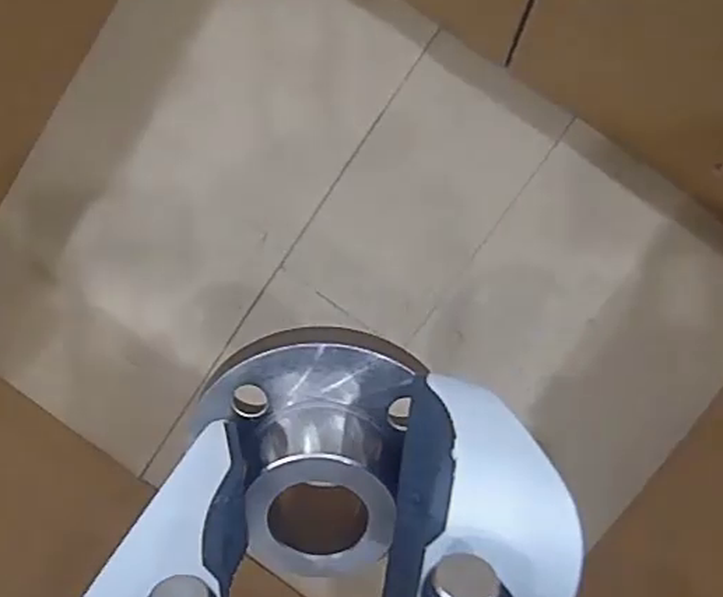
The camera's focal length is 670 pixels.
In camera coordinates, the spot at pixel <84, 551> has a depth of 20.9 centimetres.
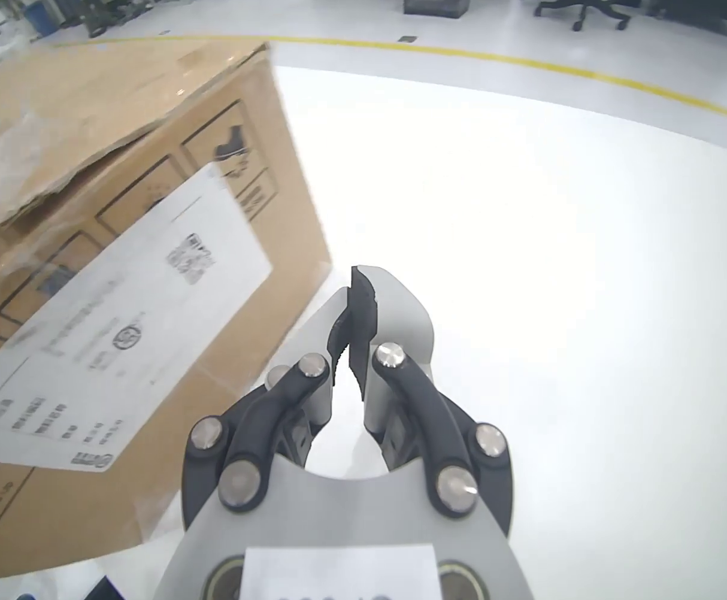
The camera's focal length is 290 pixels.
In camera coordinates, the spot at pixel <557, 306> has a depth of 21.7 centimetres.
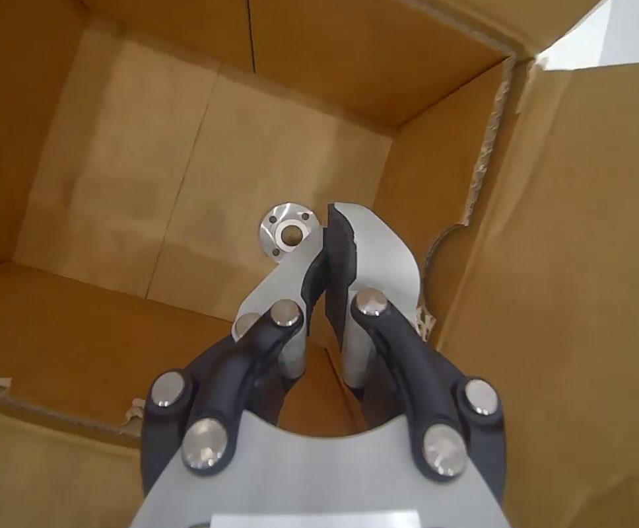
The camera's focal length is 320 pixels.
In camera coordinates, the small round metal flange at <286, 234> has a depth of 28.5 centimetres.
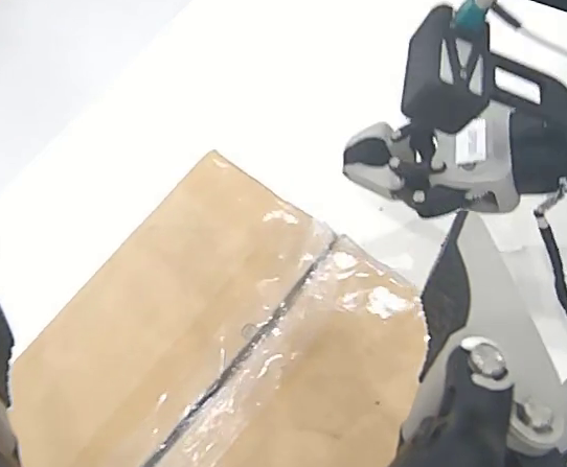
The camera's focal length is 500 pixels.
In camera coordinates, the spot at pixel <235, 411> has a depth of 28.3 centimetres.
